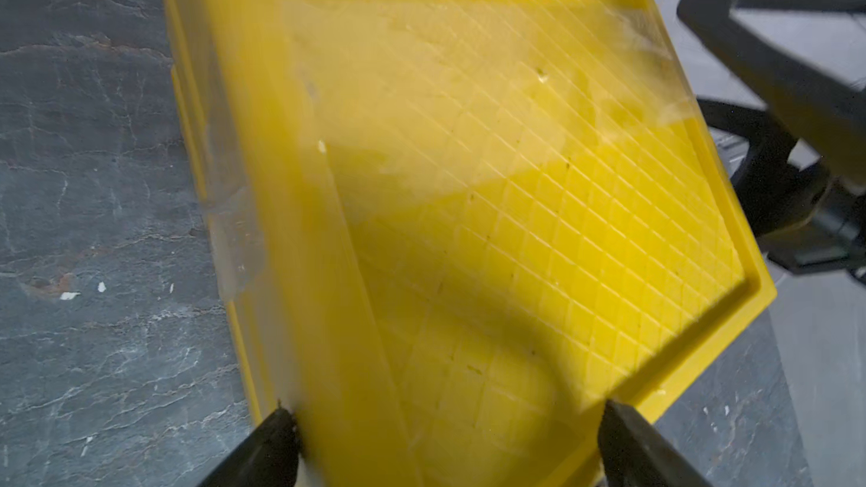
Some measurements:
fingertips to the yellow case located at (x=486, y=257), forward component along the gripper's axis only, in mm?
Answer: 23
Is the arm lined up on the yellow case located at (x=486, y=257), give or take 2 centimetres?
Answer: No.
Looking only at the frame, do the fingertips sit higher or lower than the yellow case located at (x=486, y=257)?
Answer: Lower.
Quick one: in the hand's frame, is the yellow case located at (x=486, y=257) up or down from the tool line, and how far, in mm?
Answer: up: 33
